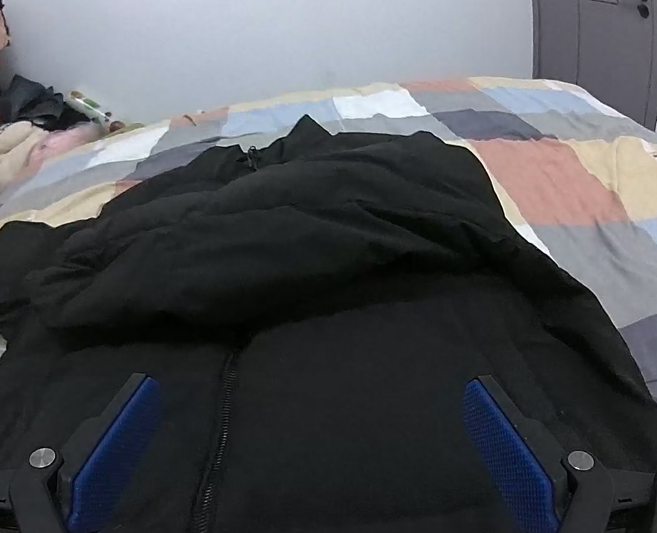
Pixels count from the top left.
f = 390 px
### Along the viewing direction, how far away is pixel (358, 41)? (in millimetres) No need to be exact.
Estimated at 1624 millimetres.

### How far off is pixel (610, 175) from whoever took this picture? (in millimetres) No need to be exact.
The camera is 465 millimetres from pixel (610, 175).

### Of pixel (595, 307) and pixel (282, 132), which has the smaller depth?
Closer: pixel (595, 307)

